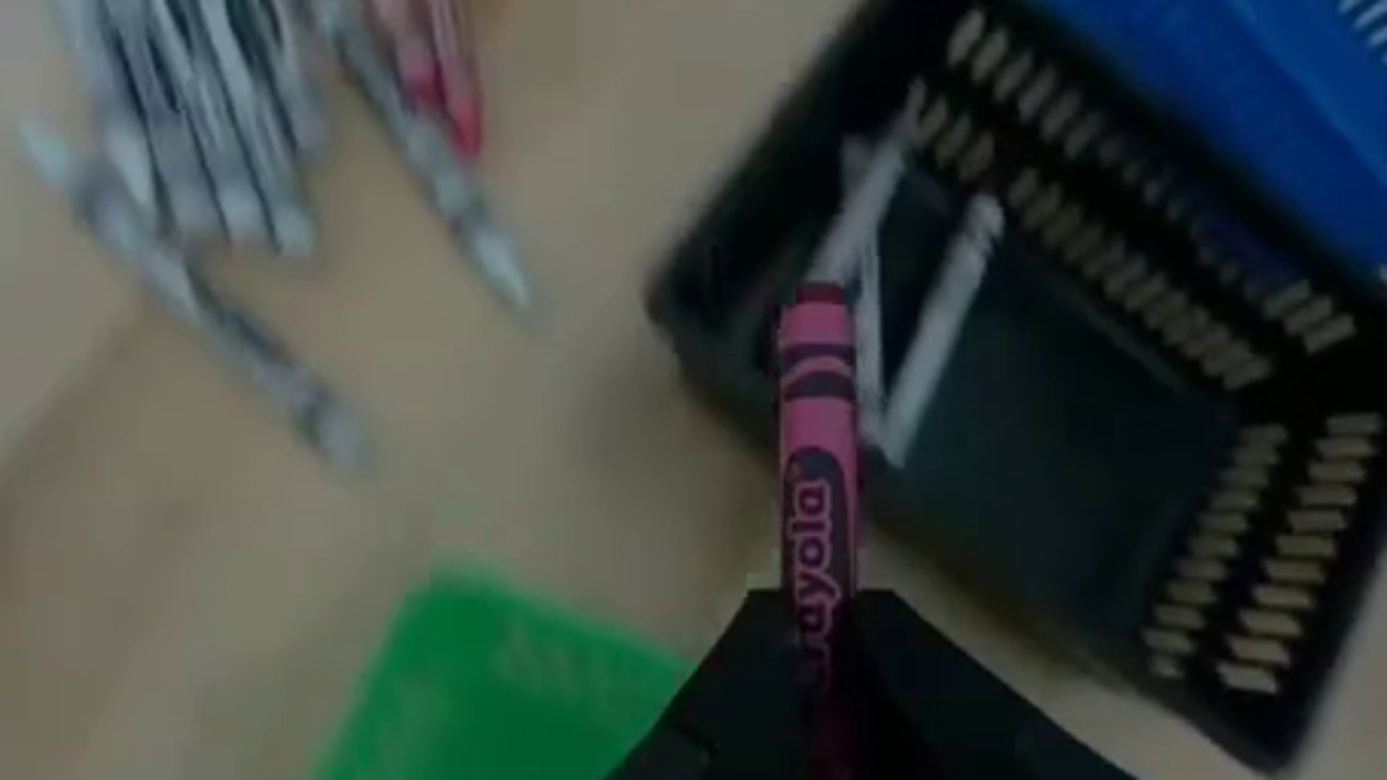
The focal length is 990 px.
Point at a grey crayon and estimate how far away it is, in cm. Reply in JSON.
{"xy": [117, 220], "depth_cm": 19.5}
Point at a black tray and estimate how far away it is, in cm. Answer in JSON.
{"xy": [1193, 361], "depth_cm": 25.8}
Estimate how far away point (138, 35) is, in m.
0.201
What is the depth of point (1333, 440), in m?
0.230
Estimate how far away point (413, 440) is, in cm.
20.8
